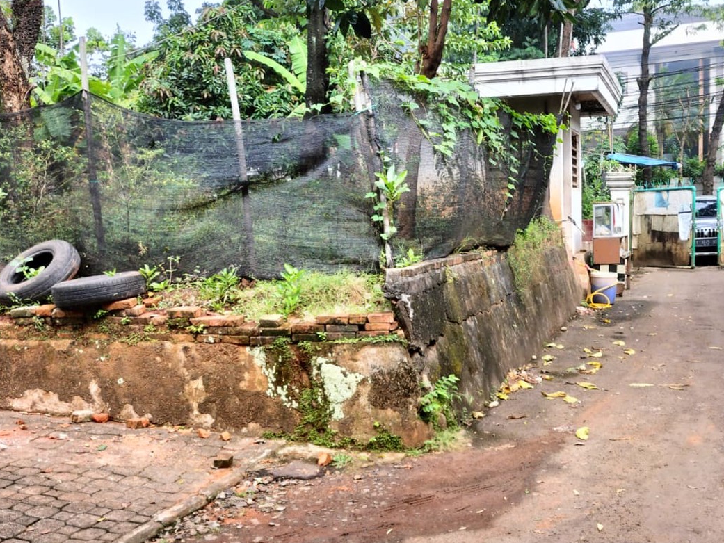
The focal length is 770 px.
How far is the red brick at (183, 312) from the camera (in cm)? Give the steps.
Edge pixels: (166, 312), (205, 312)
Physical size: about 29.9 cm
Size in pixels = 205 - 166 = 39 px
Distance from the camera = focal length * physical size / size in pixels = 770 * 29.9 / 39 = 590.3 cm
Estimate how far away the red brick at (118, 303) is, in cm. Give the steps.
Edge pixels: (103, 308), (138, 301)
Physical size: about 28.1 cm
Size in pixels = sqrt((138 - 103)^2 + (308 - 301)^2) = 36 px
Distance from the camera = focal length * physical size / size in pixels = 770 * 28.1 / 36 = 601.0 cm
